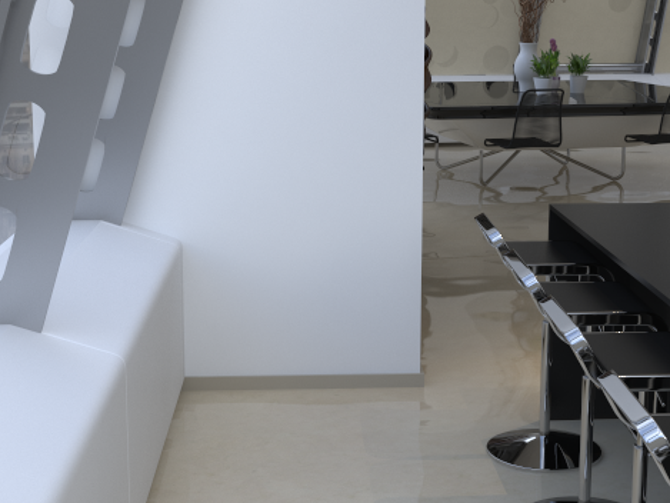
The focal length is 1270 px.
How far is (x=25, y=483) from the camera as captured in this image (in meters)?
2.64

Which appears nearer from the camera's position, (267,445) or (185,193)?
(267,445)

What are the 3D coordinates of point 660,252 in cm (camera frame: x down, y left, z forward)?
(0, -101, 387)

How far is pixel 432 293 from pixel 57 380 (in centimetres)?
390

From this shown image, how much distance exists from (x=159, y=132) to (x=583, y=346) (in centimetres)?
258

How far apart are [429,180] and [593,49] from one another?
4.00 metres

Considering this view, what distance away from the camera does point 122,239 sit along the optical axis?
16.1 ft

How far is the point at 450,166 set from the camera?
1161 centimetres

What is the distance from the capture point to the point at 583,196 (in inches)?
401

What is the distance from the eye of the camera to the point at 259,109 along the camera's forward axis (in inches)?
201

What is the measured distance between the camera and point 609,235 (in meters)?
4.15

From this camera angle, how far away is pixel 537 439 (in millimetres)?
4540

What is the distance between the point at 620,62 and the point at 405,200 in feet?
31.7

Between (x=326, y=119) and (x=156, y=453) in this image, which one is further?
(x=326, y=119)

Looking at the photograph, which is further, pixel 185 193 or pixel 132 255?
pixel 185 193

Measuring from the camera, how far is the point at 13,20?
3.38 m

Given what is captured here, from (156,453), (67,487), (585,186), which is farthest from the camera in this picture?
(585,186)

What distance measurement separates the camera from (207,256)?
17.1ft

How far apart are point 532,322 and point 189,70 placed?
2.30 m

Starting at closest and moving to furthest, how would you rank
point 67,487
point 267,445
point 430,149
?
point 67,487 < point 267,445 < point 430,149

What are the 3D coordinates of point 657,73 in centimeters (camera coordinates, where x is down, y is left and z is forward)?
(-203, -368, 1416)

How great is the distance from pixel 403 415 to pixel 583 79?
21.8 feet

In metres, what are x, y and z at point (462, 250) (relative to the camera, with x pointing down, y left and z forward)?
(0.00, -0.82, 8.08)
